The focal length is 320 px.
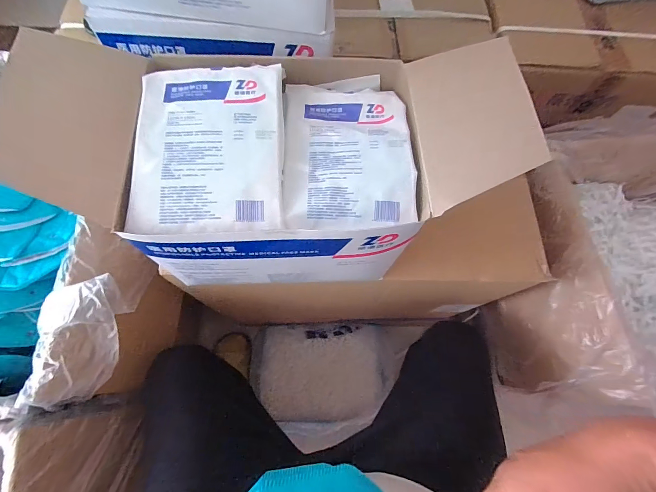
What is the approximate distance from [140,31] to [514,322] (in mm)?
724

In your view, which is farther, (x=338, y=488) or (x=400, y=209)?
(x=400, y=209)

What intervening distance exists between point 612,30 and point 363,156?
0.738 meters

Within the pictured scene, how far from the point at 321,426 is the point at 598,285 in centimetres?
62.4

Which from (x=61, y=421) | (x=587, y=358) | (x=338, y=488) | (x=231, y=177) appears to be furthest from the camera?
(x=587, y=358)

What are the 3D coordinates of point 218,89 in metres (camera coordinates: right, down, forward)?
(-0.105, -0.150, 0.303)

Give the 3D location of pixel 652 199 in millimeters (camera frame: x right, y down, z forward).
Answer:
(805, -116, 791)

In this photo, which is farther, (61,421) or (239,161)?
(61,421)

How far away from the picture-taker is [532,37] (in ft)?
2.054

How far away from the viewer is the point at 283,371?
0.823 meters

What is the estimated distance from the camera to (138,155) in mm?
275

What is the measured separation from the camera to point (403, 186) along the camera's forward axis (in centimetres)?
29.8

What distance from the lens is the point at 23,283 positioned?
1.389 feet

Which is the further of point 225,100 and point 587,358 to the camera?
point 587,358

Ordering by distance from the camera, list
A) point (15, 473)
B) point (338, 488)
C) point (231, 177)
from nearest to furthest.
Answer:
point (338, 488) < point (231, 177) < point (15, 473)

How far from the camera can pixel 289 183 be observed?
0.970 ft

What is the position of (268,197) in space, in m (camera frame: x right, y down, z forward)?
(-0.052, -0.042, 0.279)

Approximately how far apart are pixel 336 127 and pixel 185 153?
148 mm

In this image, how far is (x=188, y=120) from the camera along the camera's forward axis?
29.0 cm

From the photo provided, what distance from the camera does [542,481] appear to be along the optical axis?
8.16 inches

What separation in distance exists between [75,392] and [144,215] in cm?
28.2

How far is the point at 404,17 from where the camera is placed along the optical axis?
24.79 inches

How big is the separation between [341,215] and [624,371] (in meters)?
0.461
